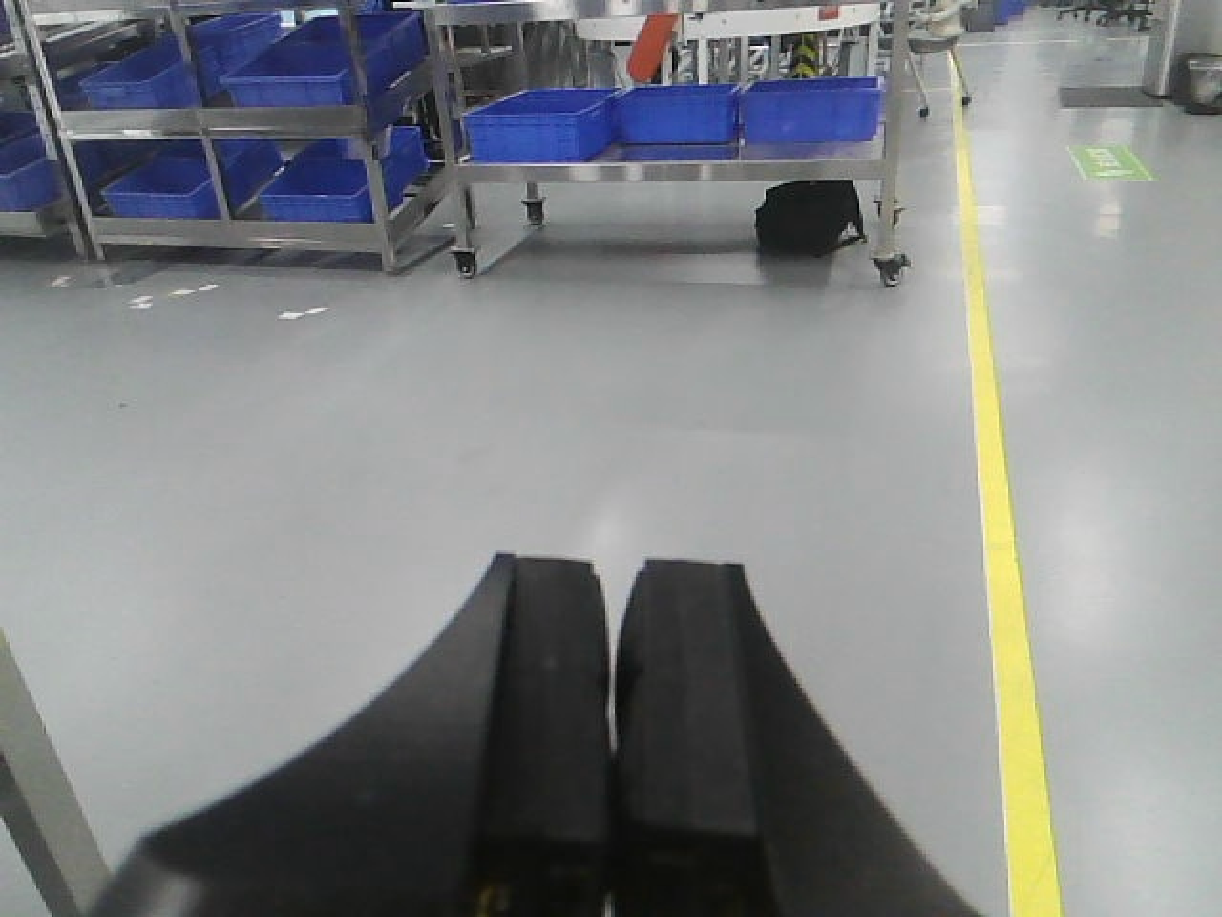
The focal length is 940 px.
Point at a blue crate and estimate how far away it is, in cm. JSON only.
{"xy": [537, 125], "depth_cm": 298.1}
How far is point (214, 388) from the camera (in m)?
2.46
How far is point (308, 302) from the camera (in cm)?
302.5
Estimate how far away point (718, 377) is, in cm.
234.1
